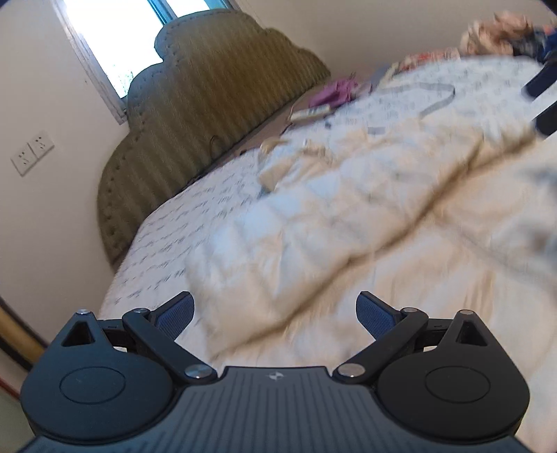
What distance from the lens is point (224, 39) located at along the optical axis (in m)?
1.104

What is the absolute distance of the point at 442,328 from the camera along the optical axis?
0.262 ft

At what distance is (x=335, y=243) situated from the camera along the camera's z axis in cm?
23.8

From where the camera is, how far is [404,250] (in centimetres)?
21.0

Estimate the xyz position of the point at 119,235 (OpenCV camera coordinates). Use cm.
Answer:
(-54.5, 1.1, 80.5)

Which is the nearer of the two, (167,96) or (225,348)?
(225,348)

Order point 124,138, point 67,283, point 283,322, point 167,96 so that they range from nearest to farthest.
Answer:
1. point 283,322
2. point 67,283
3. point 124,138
4. point 167,96

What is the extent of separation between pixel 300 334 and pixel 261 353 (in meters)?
0.036

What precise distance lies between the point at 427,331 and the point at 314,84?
199.3 cm

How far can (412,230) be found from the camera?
22.6 cm

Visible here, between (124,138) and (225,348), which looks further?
(124,138)

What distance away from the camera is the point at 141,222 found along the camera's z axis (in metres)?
0.863

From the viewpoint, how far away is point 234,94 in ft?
3.846

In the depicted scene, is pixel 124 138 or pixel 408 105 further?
pixel 124 138

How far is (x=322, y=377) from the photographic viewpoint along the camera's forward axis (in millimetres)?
58

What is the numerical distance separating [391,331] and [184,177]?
1034 mm

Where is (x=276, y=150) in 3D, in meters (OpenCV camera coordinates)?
(0.003, -0.164, 0.511)

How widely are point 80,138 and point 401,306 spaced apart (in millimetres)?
1045

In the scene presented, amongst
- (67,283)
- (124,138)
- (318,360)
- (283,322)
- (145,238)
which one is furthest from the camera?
(124,138)

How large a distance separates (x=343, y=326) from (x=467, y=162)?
0.229 meters

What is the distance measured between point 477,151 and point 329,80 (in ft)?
6.247

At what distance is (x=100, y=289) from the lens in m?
0.778

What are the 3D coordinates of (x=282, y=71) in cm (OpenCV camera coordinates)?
(4.8, -102.3, 144.5)
